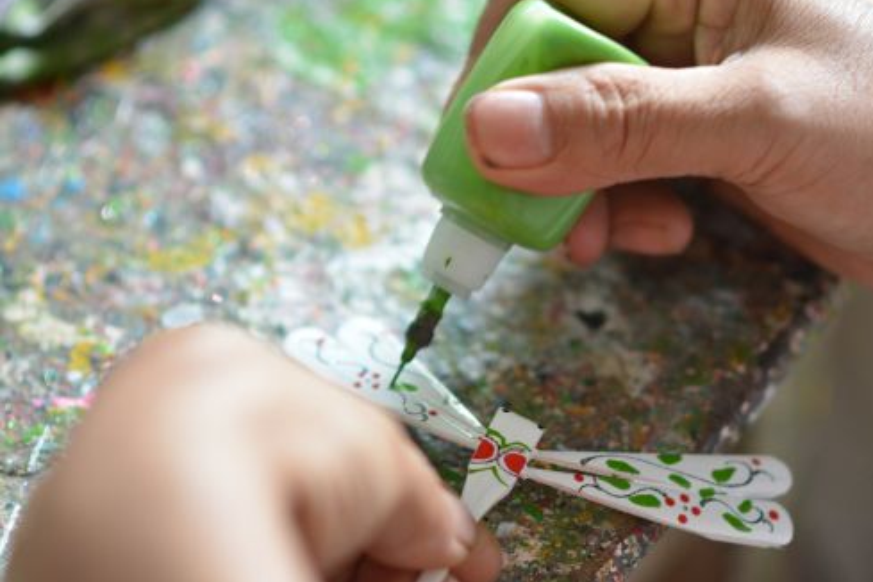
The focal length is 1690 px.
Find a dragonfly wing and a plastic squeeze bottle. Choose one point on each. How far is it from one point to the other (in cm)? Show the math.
Dragonfly wing: pixel (677, 507), depth ≈ 34.3 cm
Plastic squeeze bottle: pixel (479, 197), depth ≈ 34.5 cm
Gap in the image plane ≈ 7.5 cm
Depth gap = 34.5 − 34.3 = 0.2 cm
Straight-line distance = √(gap in the image plane² + depth gap²) = √(7.5² + 0.2²) = 7.5 cm
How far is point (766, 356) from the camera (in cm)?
39.2
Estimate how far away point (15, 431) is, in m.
0.350
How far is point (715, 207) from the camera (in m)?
0.428
